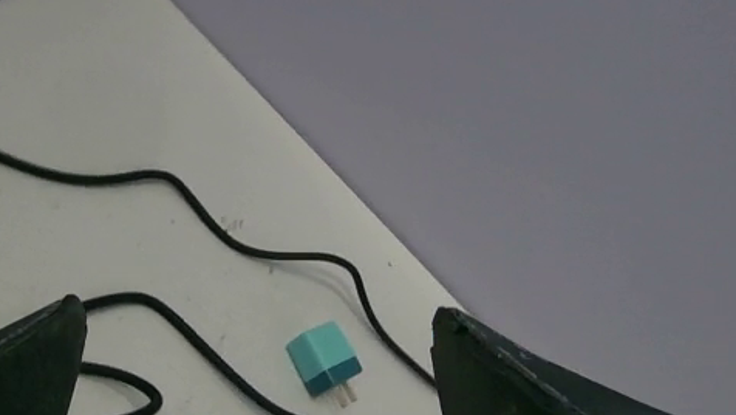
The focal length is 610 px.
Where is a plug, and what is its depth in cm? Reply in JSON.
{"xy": [325, 361], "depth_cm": 43.3}
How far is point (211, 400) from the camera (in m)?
0.39
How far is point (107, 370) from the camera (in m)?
0.35
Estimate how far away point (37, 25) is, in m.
0.47
